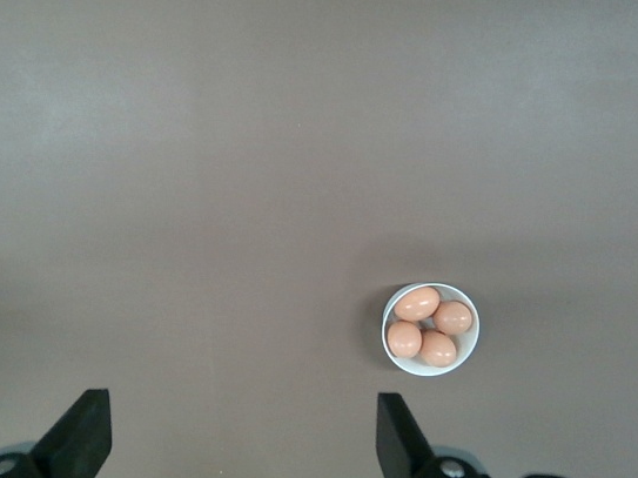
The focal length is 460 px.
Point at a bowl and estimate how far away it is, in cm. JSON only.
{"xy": [464, 341], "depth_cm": 57.2}
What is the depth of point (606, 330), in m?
0.598
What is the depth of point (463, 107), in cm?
54.9
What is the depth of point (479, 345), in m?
0.602
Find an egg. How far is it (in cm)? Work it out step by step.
Location: (420, 302)
Endpoints: (397, 315), (439, 294)
Apparent span = √((439 − 397)² + (315 − 294)²) = 47 px
Real span ≈ 5.8 cm
Distance from the camera = focal length × real span / apparent span = 460 × 5.8 / 47 = 56.8 cm
